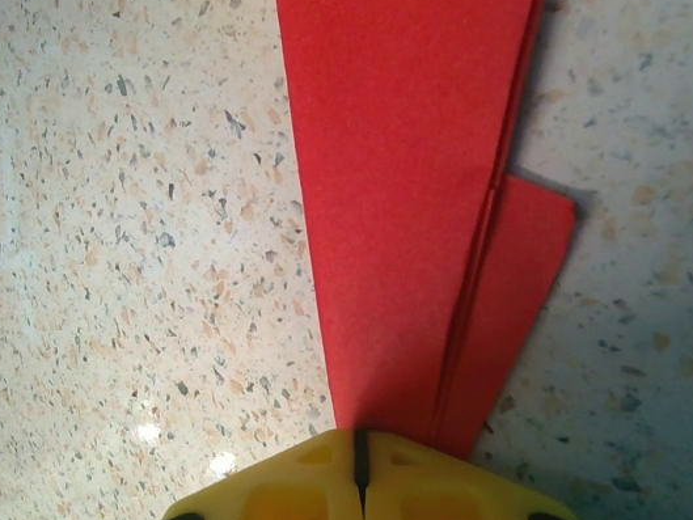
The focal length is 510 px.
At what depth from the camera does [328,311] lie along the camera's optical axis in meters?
0.09

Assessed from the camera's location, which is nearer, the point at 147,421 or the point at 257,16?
the point at 257,16

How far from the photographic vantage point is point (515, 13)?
0.07 metres

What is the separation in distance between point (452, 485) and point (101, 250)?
0.369ft

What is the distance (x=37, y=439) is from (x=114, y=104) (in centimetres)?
13.2

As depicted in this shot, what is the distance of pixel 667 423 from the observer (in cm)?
6.4

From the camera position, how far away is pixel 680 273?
0.06 meters

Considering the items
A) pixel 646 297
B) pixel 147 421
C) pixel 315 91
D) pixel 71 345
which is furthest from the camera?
pixel 71 345

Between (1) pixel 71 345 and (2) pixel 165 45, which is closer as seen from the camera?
(2) pixel 165 45

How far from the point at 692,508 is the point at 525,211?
44 mm

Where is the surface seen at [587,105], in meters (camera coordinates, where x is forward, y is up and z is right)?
(0.064, 0.020, 0.031)

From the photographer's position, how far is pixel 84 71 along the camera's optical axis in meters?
0.13

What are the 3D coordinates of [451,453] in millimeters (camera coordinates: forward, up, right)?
(81, -31, 17)

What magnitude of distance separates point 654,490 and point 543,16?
0.06 m

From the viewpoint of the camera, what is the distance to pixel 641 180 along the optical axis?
6.2cm

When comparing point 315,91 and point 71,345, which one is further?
point 71,345

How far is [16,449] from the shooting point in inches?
7.90

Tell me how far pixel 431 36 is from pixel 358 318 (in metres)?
0.04

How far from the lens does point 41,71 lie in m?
0.14

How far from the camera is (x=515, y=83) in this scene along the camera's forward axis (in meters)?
0.07

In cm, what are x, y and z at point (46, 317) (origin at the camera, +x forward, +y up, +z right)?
(16.7, -1.9, -9.7)

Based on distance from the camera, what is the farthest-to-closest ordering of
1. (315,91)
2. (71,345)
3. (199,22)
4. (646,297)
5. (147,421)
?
(71,345) → (147,421) → (199,22) → (315,91) → (646,297)

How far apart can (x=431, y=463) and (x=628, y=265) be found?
0.04m
